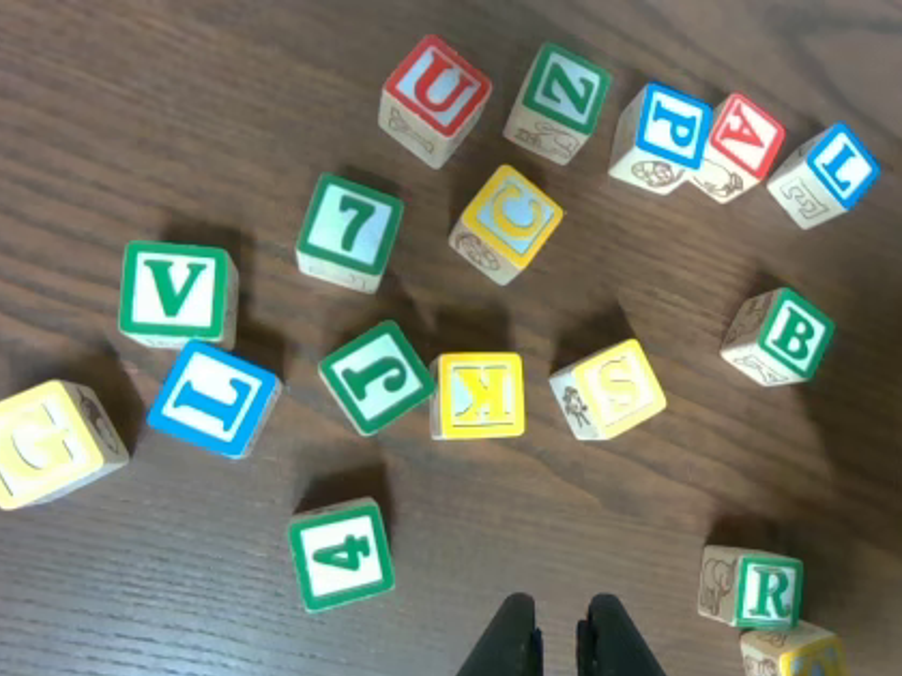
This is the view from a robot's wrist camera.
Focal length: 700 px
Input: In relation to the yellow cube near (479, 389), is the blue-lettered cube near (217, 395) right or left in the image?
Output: left
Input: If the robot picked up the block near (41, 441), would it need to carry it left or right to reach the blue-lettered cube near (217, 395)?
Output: right
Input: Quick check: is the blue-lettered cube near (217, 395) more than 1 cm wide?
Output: yes
